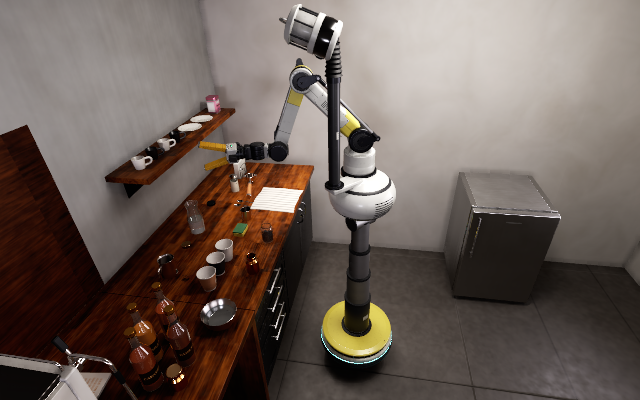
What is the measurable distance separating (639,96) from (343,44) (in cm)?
202.8

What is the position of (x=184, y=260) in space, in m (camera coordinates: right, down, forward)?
(-0.749, 0.334, 1.932)

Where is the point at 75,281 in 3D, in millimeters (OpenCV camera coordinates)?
(-1127, 376, 1612)

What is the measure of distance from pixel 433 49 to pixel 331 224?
1.71m

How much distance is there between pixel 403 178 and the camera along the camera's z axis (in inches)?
116.52

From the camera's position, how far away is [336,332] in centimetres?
224.9

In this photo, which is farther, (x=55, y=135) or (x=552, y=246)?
(x=552, y=246)

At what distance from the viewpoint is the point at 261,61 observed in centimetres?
264.8

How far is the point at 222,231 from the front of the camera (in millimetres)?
2152

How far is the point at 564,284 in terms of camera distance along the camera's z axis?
290.6 centimetres

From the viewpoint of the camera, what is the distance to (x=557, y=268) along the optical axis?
3.07m

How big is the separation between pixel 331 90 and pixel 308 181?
138.6 centimetres

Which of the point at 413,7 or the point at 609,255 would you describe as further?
the point at 609,255

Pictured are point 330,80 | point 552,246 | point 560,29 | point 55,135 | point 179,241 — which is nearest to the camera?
point 330,80

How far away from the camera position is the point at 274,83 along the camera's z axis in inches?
107.05

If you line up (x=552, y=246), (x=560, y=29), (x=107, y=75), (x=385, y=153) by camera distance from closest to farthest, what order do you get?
(x=107, y=75) < (x=560, y=29) < (x=385, y=153) < (x=552, y=246)

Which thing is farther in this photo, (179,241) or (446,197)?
(446,197)

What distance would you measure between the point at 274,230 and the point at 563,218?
2426 millimetres

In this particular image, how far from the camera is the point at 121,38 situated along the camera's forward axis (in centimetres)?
179.7

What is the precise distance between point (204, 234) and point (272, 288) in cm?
57.7

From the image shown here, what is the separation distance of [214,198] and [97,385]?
137.2 centimetres

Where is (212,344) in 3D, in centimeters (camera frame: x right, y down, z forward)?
(-45.3, 60.9, 147.3)

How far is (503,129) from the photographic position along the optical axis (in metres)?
2.61
